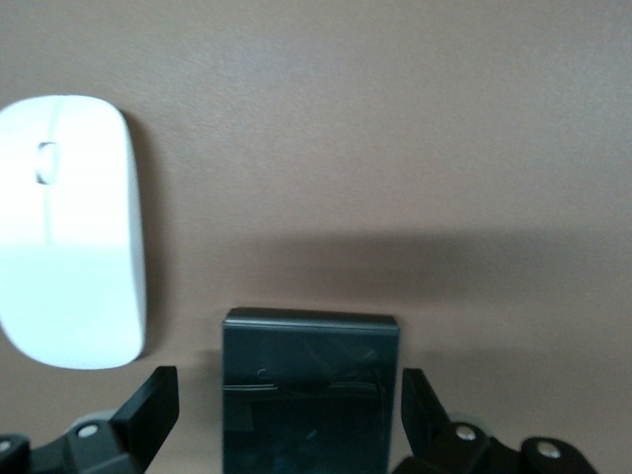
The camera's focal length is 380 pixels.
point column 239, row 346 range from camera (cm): 15.7
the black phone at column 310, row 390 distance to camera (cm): 15.9
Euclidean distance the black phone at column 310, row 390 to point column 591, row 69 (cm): 17.4
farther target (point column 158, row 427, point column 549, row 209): point column 549, row 209
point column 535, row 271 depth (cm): 16.4
